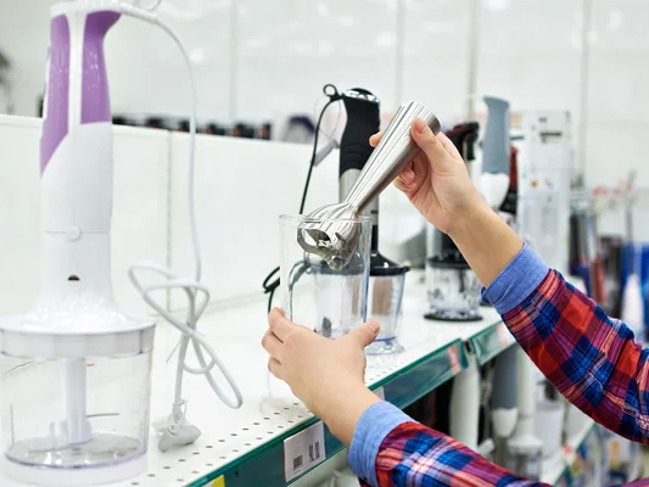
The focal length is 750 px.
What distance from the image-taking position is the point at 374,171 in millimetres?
829

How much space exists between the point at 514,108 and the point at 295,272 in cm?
290

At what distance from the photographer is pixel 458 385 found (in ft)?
4.66

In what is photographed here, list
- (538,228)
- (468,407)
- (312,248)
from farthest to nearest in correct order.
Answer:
1. (538,228)
2. (468,407)
3. (312,248)

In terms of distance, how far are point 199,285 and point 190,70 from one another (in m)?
0.20

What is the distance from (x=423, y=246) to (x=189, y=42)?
7.52 feet

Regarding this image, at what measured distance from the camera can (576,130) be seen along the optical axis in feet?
11.4

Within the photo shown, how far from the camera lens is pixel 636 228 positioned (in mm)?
3450

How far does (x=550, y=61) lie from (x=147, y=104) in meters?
2.05

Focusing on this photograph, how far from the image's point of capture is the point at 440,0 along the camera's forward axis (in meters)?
3.68

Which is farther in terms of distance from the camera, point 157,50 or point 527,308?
point 157,50

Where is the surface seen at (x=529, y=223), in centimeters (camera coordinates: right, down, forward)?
(55, -5, 199)

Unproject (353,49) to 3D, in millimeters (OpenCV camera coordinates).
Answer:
(150, -999, 3839)

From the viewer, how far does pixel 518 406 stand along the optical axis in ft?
5.81

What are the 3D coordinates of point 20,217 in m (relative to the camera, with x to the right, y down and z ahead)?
(-0.42, -0.04, 1.04)

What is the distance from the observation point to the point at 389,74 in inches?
148

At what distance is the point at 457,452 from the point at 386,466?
6 cm

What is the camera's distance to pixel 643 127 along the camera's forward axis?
339cm

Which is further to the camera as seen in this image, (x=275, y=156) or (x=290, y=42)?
(x=290, y=42)

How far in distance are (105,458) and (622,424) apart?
607 mm

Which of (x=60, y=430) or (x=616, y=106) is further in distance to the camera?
(x=616, y=106)

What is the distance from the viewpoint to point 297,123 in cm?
331

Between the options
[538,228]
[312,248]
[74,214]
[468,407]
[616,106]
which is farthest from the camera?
[616,106]
